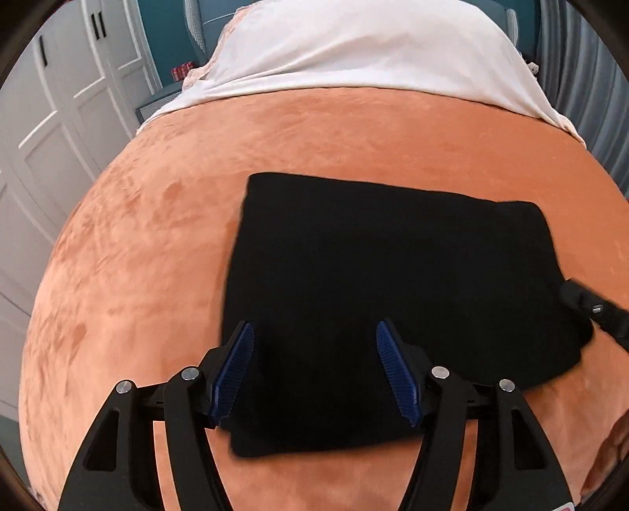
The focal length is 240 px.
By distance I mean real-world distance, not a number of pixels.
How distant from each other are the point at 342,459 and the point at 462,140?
18.38 inches

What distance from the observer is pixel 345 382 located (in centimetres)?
14.6

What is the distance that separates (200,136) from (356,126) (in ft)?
0.981

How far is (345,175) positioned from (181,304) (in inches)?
9.00

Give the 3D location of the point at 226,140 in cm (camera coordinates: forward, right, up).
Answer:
(36.5, -15.4, 21.5)

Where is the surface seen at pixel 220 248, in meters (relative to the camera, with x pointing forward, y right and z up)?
(0.230, -0.095, 0.016)

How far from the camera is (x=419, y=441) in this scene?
0.409 feet

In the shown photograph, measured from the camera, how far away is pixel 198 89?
2.001ft

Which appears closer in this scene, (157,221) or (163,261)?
(163,261)

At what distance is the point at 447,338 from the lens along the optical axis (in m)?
0.152

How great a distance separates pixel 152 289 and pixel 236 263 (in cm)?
10.4

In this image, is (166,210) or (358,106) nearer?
(166,210)

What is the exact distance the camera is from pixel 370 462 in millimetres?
121

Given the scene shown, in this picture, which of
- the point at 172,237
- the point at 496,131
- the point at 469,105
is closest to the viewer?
the point at 172,237

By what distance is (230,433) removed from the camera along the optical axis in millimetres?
136

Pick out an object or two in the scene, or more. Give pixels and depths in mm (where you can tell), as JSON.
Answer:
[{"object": "orange plush blanket", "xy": [137, 256], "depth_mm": 236}, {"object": "white sheet", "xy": [354, 43]}, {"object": "bed", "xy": [314, 130], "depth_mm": 353}]

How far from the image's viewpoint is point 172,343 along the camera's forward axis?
17.7 centimetres

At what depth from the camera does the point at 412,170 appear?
278 millimetres
